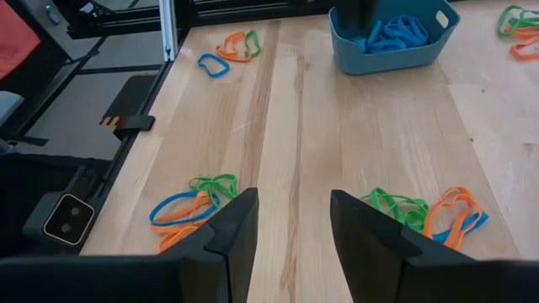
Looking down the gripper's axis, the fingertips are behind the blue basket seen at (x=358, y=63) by 28.8 centimetres.
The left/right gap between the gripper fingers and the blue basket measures 10.7 centimetres to the right.
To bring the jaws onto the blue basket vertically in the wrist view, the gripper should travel 3.9 centimetres up.
